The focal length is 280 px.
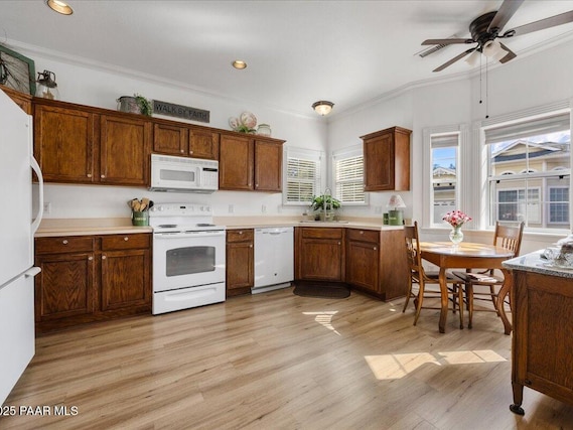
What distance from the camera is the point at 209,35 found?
282 centimetres

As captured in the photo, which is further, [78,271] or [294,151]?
[294,151]

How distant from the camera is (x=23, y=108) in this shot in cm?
273

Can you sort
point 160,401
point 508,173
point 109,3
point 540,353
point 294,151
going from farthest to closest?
1. point 294,151
2. point 508,173
3. point 109,3
4. point 160,401
5. point 540,353

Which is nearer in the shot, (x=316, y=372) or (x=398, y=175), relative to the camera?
(x=316, y=372)

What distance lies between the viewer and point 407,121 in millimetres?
3883

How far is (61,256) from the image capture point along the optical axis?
9.11ft

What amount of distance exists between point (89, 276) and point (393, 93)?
175 inches

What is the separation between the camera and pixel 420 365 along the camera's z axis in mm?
2055

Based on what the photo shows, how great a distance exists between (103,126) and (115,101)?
601 mm

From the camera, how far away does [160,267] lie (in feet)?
10.5

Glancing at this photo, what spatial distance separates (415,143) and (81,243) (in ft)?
13.6

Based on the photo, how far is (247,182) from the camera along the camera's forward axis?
163 inches

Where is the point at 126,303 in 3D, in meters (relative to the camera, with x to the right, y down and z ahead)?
(-1.71, 0.95, 3.09)

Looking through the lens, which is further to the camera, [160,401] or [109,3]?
[109,3]

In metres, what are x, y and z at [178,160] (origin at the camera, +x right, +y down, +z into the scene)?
(-1.35, -0.69, 3.60)

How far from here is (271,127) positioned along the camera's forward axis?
15.5ft

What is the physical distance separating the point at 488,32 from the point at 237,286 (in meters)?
3.78

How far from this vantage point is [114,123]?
3.26m

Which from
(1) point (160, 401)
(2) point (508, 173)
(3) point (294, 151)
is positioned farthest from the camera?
(3) point (294, 151)

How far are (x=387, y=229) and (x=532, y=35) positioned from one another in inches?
97.7

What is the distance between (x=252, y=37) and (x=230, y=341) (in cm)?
294

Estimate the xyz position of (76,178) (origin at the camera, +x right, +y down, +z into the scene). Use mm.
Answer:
(-2234, -388, 3083)
